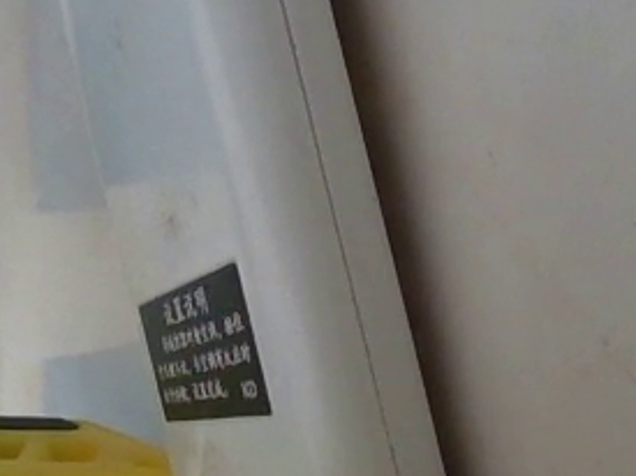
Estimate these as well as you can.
**Question:** Find the distance between the remote control at x=213, y=172 and pixel x=17, y=149.
**Answer:** about 16.4cm

**Question:** Which is closer: pixel x=126, y=347, pixel x=243, y=211?
**Answer:** pixel x=243, y=211

**Question:** How much larger is the depth of pixel x=17, y=149 than that of pixel x=301, y=98?
**Answer:** about 14.9cm

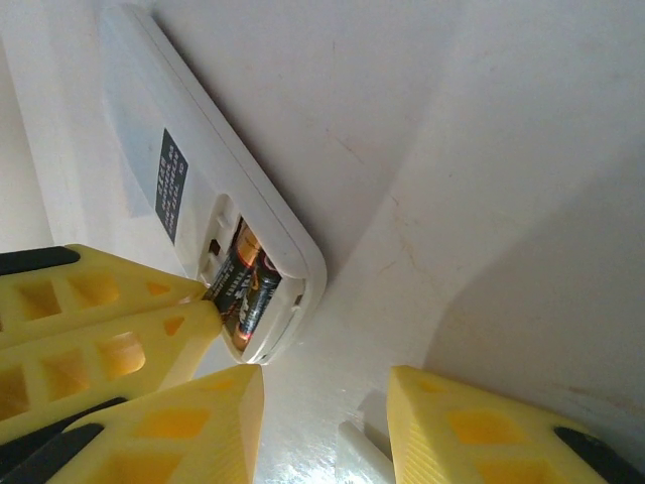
**Question:** Find the distance between the batteries at x=247, y=286 and the remote control at x=202, y=161.
**Answer:** about 3.5cm

